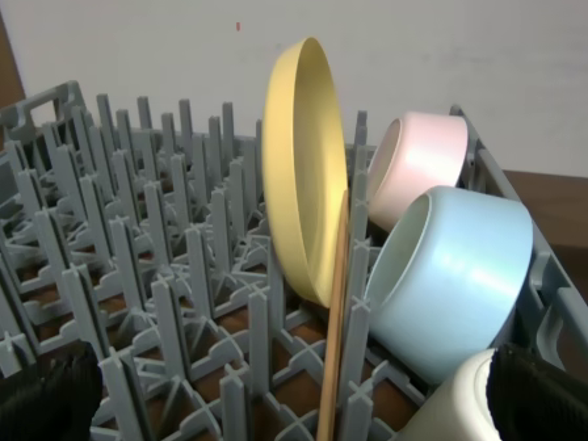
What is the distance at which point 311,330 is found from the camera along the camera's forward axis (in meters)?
0.317

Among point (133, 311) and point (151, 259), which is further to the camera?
point (151, 259)

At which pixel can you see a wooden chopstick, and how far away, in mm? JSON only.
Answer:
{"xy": [334, 361], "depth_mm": 252}

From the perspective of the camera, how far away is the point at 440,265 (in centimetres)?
21.3

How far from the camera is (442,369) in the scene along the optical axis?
0.224m

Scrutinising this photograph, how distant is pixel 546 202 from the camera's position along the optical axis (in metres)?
0.509

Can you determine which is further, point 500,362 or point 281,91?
point 281,91

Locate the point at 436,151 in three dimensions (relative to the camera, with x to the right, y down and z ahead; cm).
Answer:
(10.9, -5.3, 32.8)

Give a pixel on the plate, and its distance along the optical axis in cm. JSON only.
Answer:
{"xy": [306, 177], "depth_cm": 34.6}

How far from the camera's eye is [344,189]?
0.385 meters

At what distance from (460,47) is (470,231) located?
1.268ft

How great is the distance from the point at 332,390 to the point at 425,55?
1.442ft

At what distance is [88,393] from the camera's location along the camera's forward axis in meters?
0.089

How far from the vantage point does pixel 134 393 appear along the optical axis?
7.81 inches

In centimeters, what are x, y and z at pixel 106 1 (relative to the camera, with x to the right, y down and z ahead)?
(-25.0, -29.2, 56.0)

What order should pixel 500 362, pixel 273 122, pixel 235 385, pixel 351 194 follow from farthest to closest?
pixel 351 194 → pixel 273 122 → pixel 235 385 → pixel 500 362

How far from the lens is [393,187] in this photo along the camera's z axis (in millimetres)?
337

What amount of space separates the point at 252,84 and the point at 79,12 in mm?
256

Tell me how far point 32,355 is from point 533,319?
31.1cm
